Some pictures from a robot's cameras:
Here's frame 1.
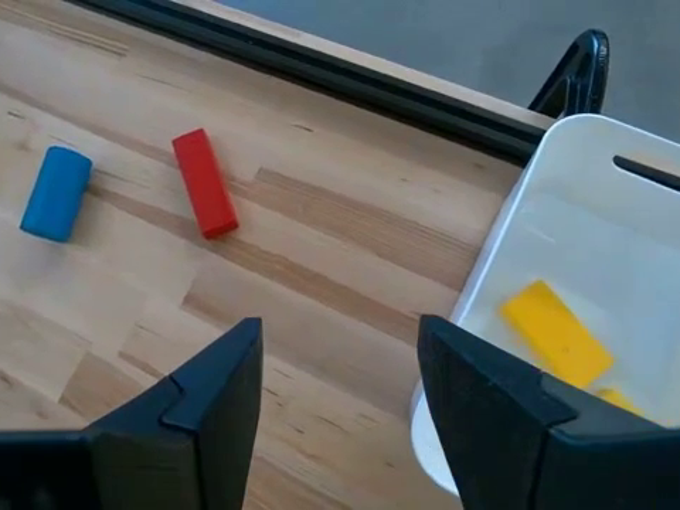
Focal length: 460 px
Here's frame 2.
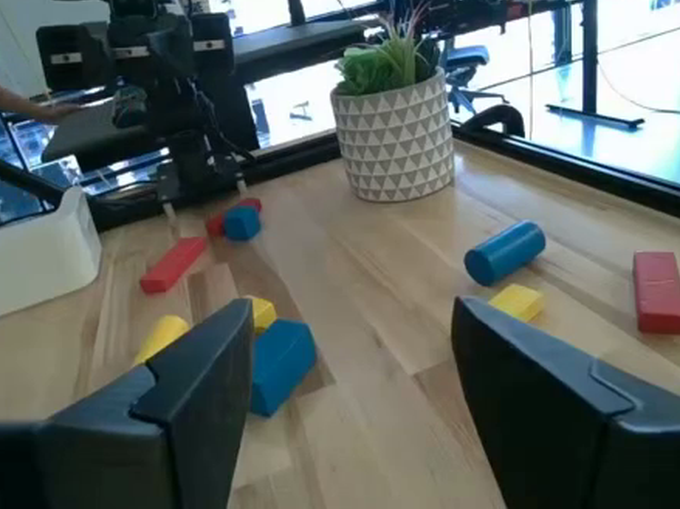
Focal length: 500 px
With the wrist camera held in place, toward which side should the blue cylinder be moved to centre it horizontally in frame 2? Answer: Left
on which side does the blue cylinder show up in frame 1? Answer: Left
